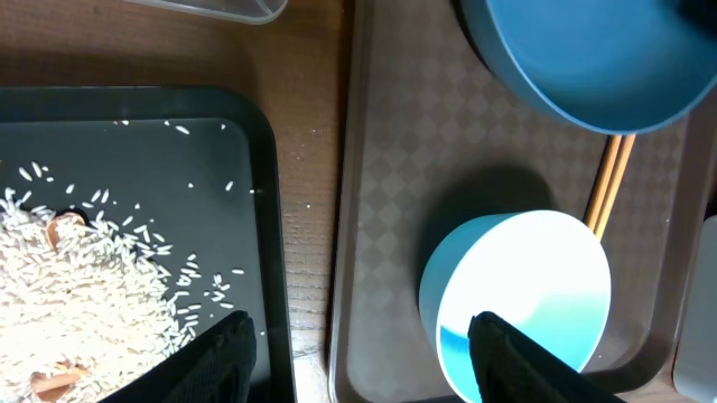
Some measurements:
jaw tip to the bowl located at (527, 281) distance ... 19.4 centimeters
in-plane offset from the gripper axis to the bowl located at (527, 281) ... 11.4 centimeters right and 8.7 centimeters down
